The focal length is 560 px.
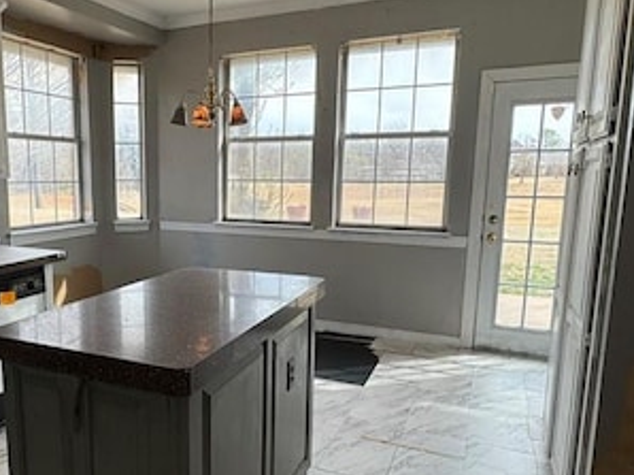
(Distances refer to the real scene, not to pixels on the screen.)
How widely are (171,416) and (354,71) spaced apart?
386cm

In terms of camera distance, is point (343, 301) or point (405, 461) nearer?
point (405, 461)

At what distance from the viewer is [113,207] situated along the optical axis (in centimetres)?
495

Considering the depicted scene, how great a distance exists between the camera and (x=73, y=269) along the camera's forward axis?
4489mm

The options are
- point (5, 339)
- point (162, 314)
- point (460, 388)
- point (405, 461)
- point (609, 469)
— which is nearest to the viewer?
point (5, 339)

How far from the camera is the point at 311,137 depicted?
4836mm

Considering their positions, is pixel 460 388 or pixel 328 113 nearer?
pixel 460 388

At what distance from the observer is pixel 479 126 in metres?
4.46

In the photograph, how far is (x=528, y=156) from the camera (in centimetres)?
442

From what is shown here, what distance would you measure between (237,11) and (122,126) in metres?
1.41

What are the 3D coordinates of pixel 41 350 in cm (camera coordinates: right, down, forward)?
(-73, 30, 135)

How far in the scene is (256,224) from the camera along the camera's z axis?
16.4 ft

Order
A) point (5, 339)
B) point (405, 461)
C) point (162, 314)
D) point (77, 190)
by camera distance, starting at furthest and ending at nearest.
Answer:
point (77, 190) > point (405, 461) > point (162, 314) > point (5, 339)

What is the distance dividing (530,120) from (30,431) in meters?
3.95

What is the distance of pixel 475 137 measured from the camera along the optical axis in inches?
177

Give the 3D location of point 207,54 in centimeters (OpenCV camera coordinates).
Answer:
(-100, -160, 491)

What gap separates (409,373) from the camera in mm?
4059

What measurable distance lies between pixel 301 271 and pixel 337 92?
4.94ft

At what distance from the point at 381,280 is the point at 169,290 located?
2953mm

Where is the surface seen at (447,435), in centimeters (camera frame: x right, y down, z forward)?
(66, 106, 316)

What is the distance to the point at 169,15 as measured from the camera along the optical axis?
488 cm

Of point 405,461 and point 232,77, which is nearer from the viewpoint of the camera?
point 405,461

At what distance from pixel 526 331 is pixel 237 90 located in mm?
3034
